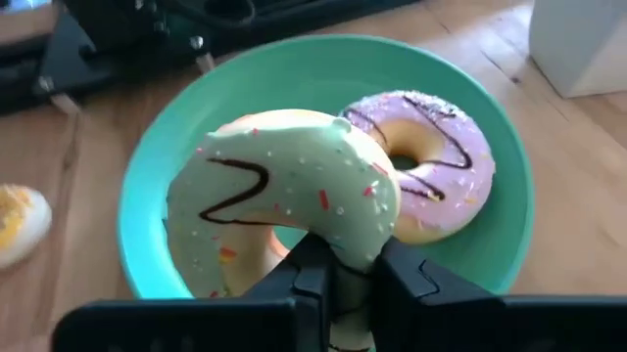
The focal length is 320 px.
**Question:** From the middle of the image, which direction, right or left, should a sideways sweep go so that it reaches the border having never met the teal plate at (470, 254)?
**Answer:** Left

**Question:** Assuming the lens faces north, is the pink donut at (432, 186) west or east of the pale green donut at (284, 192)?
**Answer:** East

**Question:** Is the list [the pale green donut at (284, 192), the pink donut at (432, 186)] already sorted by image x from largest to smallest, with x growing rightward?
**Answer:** No

